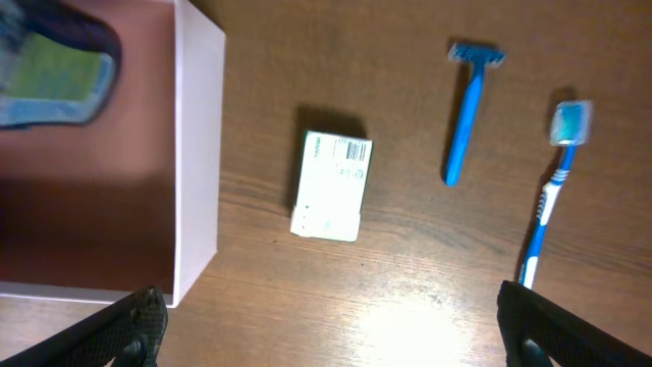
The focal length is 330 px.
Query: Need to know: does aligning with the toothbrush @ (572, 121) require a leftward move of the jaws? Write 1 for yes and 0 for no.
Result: 0
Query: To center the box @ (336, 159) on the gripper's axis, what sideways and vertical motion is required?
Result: 1.0cm right; 2.1cm down.
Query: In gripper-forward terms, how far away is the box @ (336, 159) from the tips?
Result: 17.3cm.
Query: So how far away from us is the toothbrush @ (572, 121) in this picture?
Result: 27.4cm.
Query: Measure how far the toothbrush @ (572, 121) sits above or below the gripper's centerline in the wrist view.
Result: 0.4cm up.
